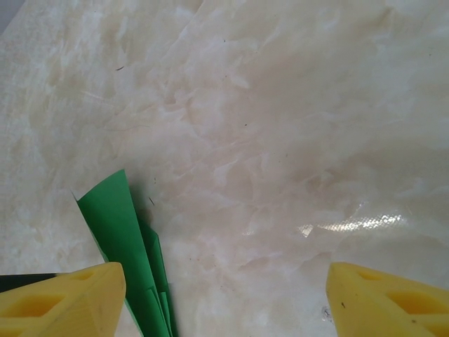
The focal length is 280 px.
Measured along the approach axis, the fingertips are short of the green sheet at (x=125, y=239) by 10 cm.
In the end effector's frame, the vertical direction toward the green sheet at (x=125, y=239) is down.
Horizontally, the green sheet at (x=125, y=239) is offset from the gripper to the left.
